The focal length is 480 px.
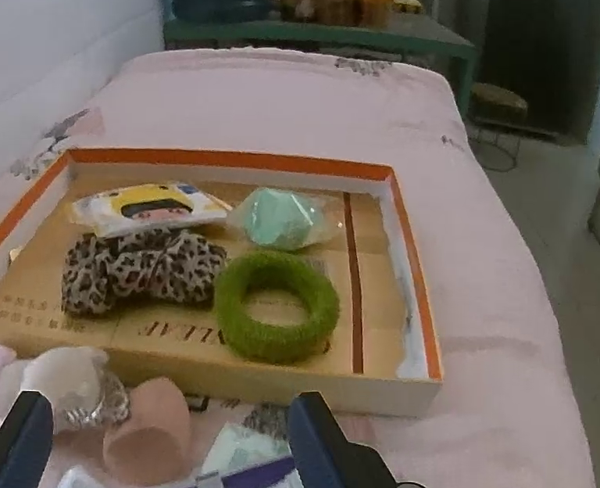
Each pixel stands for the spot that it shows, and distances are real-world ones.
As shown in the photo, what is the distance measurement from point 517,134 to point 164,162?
2.17 metres

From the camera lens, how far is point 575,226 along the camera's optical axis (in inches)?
60.91

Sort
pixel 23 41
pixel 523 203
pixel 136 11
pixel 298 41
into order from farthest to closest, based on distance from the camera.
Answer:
pixel 523 203, pixel 298 41, pixel 136 11, pixel 23 41

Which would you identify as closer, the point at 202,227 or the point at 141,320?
the point at 141,320

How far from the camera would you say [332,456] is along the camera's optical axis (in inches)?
3.59

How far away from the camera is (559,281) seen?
1282mm

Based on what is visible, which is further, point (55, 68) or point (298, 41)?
point (298, 41)

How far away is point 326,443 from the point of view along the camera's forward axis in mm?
96

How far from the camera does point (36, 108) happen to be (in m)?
0.54

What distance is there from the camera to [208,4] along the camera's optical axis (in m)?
1.15

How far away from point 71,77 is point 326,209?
0.48 meters

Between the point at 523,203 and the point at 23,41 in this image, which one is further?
the point at 523,203

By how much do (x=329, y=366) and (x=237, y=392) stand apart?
58 millimetres

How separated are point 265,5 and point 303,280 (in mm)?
1081

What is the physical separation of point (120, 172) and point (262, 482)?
1.076 feet

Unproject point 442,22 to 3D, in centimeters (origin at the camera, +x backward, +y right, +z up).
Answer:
(-215.4, 76.2, 107.8)

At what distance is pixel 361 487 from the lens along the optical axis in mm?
82

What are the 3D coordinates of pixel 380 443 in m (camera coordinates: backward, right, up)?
(-0.236, 0.046, -0.102)

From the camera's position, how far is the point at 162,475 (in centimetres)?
20.0

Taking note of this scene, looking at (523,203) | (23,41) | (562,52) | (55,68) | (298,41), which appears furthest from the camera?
(562,52)

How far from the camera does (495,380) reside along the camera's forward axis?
0.28 m

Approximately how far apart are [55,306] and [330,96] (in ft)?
1.58

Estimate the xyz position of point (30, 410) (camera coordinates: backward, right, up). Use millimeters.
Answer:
(-91, -59, -38)
